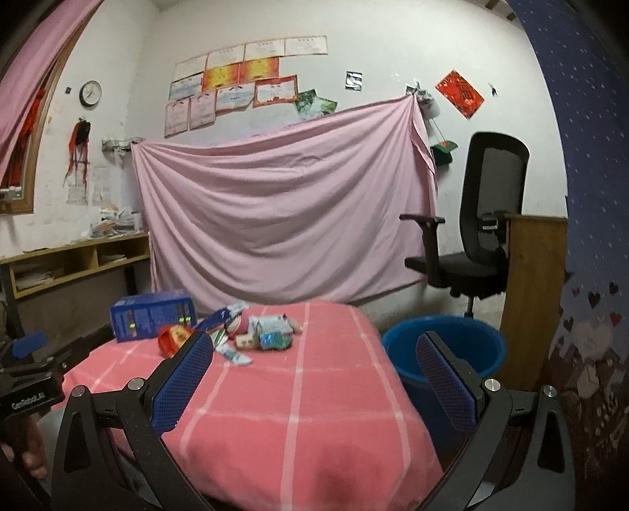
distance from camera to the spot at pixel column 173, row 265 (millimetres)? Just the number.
1254
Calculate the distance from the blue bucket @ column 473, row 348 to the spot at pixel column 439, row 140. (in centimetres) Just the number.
128.2
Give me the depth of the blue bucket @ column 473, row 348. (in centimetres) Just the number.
43.7
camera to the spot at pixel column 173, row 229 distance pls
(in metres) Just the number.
1.252
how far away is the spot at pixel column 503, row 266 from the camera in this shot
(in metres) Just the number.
0.654
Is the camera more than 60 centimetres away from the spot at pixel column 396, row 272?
Yes.
